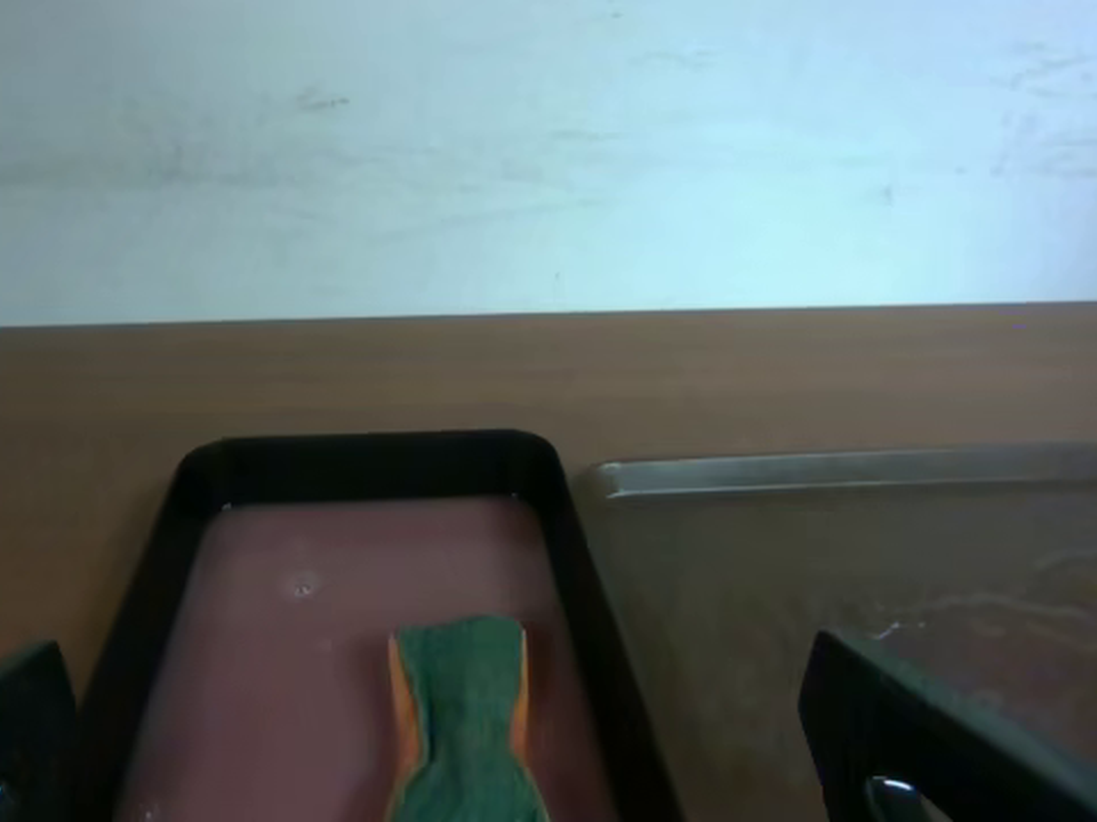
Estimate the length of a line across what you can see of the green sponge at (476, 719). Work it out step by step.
Physical size: about 4.4 cm
Opposite edges: (398, 719), (526, 719)
Size in the image = 526 - 398 = 128 px
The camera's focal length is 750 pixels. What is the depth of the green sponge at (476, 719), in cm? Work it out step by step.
Distance = focal length * physical size / size in the image = 750 * 4.4 / 128 = 25.8 cm
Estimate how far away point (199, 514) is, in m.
0.371
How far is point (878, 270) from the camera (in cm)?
62.7
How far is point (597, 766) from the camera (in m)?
0.262
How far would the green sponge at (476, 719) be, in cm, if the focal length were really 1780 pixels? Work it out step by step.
Distance = focal length * physical size / size in the image = 1780 * 4.4 / 128 = 61.2 cm
